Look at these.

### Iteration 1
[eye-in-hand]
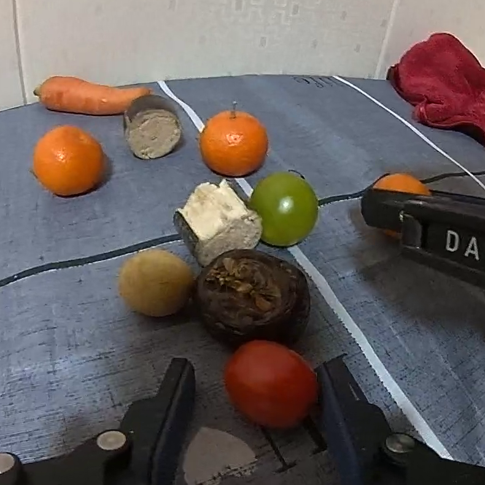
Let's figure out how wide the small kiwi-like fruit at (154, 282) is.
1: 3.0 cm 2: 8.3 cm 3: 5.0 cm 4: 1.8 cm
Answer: 1
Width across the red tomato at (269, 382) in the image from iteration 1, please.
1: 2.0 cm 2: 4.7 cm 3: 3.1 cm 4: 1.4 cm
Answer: 3

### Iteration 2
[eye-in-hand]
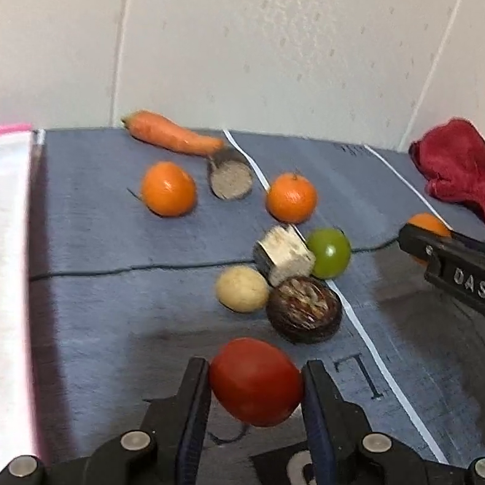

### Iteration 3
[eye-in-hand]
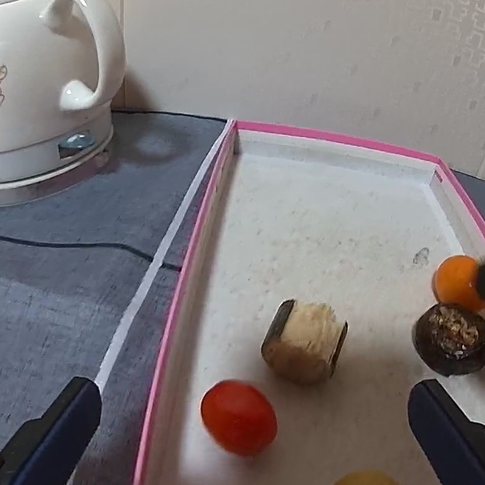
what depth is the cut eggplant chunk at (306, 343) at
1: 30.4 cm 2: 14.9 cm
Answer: 2
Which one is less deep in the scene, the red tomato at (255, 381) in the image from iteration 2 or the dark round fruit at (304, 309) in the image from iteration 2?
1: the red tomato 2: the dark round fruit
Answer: 1
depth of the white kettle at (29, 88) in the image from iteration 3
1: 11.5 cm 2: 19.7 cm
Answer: 2
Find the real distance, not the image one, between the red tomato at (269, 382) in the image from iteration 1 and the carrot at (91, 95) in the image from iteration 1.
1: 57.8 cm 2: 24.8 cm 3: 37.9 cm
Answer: 2
